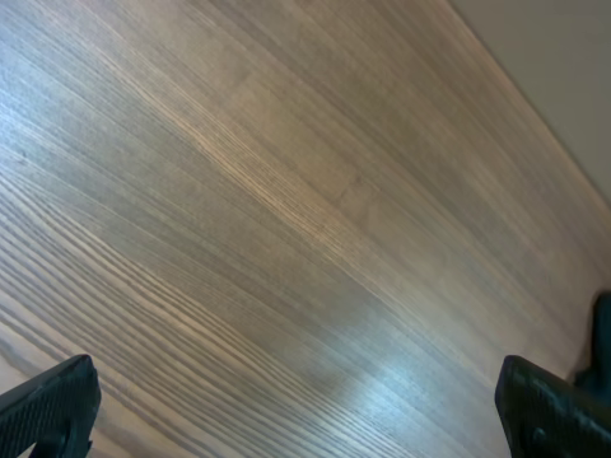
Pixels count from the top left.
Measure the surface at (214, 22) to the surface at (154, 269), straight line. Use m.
0.250
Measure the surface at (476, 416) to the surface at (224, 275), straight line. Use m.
0.395
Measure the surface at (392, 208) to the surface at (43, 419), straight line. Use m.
0.453
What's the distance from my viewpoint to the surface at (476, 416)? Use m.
0.548
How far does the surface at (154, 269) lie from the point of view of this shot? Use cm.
38.0
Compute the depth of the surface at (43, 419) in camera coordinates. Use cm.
7.5
